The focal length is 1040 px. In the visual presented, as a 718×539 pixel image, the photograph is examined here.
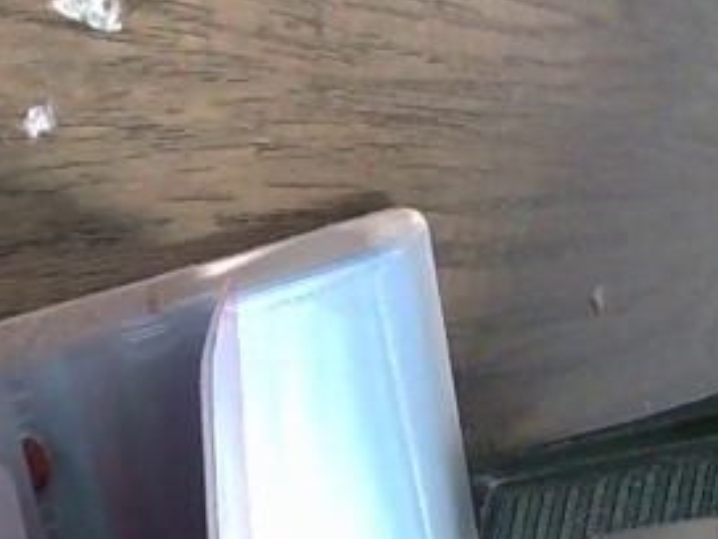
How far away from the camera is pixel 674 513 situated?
155 mm

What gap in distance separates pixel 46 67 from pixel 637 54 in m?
0.17

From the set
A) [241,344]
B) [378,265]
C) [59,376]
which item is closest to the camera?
[59,376]

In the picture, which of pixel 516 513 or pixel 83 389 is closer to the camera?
pixel 83 389

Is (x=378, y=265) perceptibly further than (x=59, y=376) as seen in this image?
Yes

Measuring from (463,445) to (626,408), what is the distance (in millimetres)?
85

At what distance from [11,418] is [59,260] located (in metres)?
0.02

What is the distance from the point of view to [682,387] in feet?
0.88

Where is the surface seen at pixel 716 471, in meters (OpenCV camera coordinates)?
(0.051, 0.029, 0.154)

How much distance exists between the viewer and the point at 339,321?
147mm

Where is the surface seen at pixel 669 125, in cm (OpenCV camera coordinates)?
(7.5, -3.5, 26.6)

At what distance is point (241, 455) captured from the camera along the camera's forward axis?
13.4 cm

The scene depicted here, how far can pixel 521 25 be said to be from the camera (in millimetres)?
207

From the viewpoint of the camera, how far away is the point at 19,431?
4.14 inches

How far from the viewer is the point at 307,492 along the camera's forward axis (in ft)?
0.46

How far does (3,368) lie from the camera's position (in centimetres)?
10.4

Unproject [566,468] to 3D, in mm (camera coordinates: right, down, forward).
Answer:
(31, 30, 161)

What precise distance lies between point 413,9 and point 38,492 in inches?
4.19

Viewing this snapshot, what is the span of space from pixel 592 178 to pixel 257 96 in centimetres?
10.6

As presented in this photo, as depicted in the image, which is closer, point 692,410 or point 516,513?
point 516,513

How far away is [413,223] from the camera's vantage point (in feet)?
0.55

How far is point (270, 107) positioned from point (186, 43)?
0.68 inches

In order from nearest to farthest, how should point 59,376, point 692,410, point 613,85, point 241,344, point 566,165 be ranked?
point 59,376
point 241,344
point 692,410
point 566,165
point 613,85
